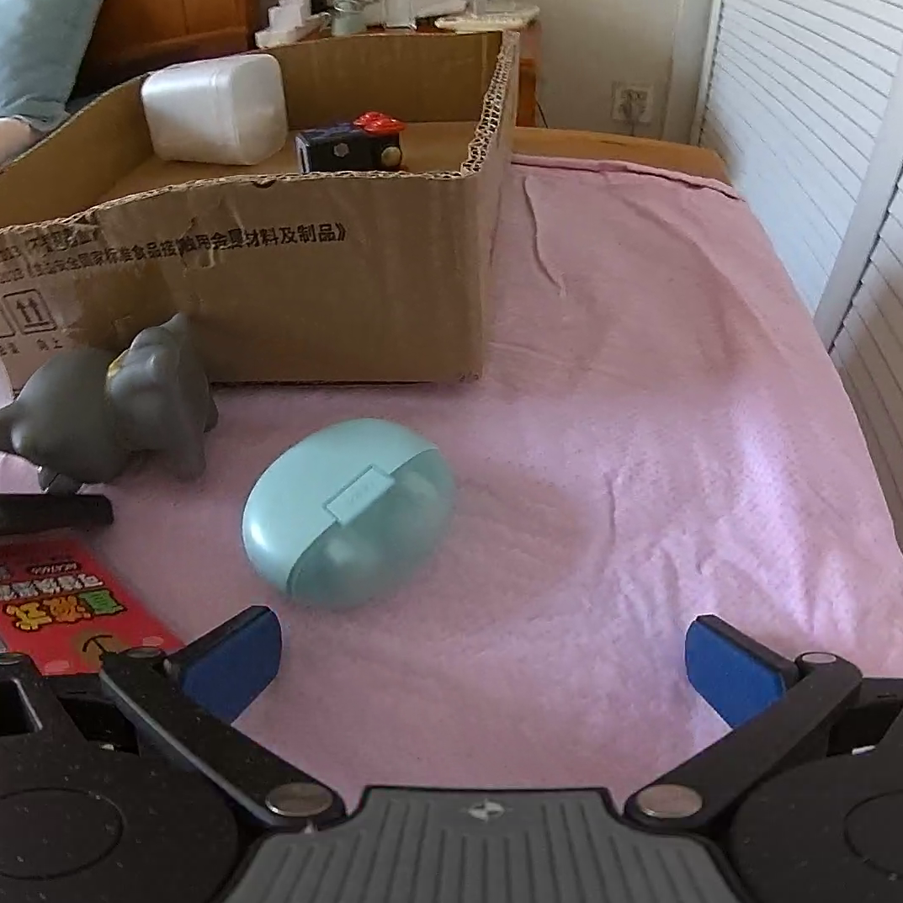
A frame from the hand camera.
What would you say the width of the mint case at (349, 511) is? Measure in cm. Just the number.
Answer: 5.5
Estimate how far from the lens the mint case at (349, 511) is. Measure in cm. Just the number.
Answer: 15.2
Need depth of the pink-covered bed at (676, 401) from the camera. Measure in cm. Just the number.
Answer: 20.4
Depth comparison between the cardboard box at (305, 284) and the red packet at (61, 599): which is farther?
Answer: cardboard box
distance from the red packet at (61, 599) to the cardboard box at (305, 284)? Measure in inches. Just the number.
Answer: 4.4
